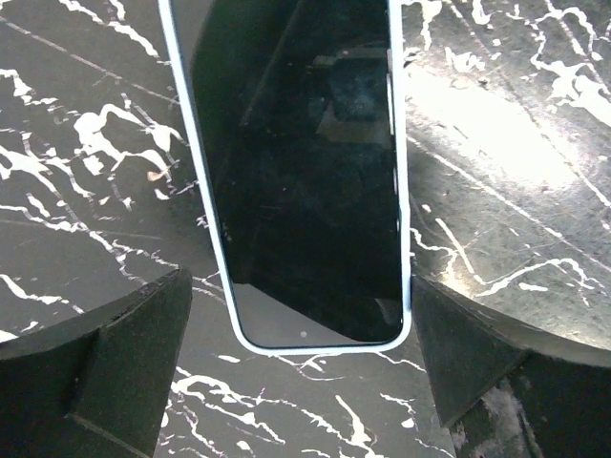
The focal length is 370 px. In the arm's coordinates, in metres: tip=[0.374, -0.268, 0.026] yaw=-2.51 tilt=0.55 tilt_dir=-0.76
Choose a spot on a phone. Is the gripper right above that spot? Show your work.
Phone: at (291, 94)
Spot straight below the gripper: (303, 275)
Gap right in the image: about -0.004 m
Gap up in the image: about 0.070 m
Image right, in the arm's axes = (cos(yaw), sin(yaw)) = (cos(-2.51), sin(-2.51)) = (-0.807, -0.590)
Image up, in the arm's axes = (-sin(yaw), cos(yaw)) = (0.590, -0.807)
Move = gap right * image right + gap up * image up = -0.004 * (-0.807, -0.590) + 0.070 * (0.590, -0.807) = (0.045, -0.054) m
New position = tip + move = (0.374, -0.268) + (0.045, -0.054) = (0.419, -0.322) m
Length of the move = sqrt(0.045^2 + (-0.054)^2) = 0.070 m
Lined up (within 0.02 m)? 0.070 >= 0.02, so no
